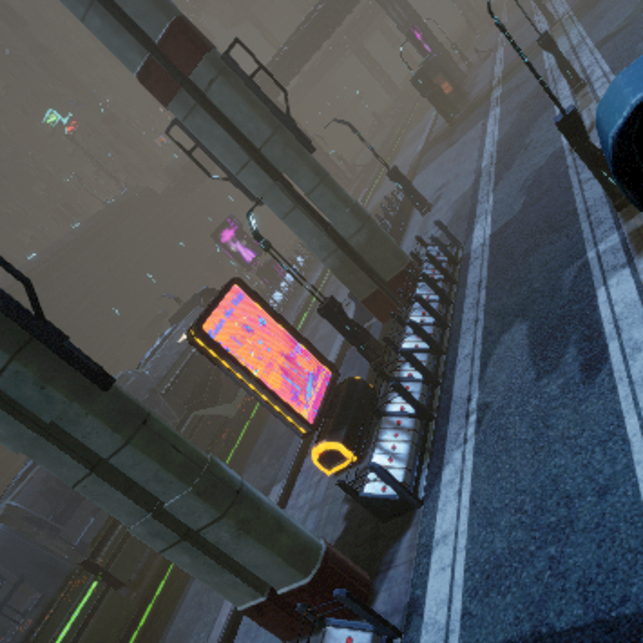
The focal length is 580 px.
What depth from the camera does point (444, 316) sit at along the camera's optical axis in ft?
50.7

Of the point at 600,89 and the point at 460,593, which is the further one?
the point at 600,89

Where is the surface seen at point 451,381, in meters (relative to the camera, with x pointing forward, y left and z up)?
(12.84, -2.98, -1.37)

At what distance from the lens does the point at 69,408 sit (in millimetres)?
8199

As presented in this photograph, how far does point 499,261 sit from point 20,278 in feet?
39.2

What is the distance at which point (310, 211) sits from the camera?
1744cm

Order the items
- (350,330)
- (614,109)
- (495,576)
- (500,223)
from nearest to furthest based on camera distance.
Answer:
(614,109) < (495,576) < (350,330) < (500,223)

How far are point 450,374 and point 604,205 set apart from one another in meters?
5.44

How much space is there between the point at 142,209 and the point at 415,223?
35.5 metres

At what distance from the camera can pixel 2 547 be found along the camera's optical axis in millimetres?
17635

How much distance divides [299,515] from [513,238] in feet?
31.2

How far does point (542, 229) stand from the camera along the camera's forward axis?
1510 cm

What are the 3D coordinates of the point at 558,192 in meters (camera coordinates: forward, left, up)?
(16.03, -6.70, 3.58)

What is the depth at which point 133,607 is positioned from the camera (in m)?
17.9

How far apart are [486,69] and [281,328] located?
123 ft

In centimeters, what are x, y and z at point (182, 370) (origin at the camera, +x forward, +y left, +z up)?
(2392, 556, -204)

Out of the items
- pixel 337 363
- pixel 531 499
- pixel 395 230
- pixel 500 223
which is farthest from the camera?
pixel 395 230

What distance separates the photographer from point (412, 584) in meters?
8.96

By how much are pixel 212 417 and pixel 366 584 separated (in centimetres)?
1516

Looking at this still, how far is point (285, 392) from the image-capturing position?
26.6m

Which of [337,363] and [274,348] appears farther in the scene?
[274,348]

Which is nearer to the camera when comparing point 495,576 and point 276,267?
point 495,576

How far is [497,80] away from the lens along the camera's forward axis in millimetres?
37008
